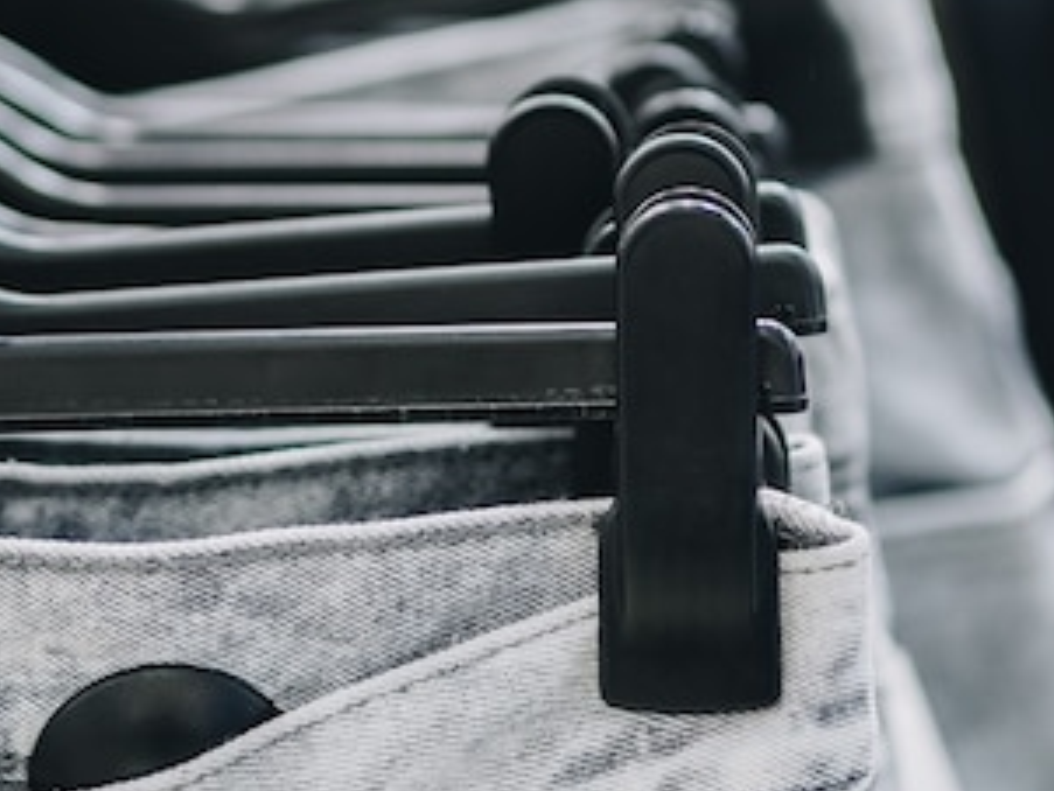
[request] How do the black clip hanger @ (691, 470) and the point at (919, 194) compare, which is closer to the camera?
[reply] The black clip hanger @ (691, 470) is closer to the camera.
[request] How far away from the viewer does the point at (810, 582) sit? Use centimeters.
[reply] I'd say 55.2 centimeters.
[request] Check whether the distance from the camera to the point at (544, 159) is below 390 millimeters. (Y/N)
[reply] N
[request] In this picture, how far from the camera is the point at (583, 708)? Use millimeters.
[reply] Depth: 557 millimeters.
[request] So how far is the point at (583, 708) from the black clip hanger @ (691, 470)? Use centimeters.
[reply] Best guess: 4.0 centimeters.
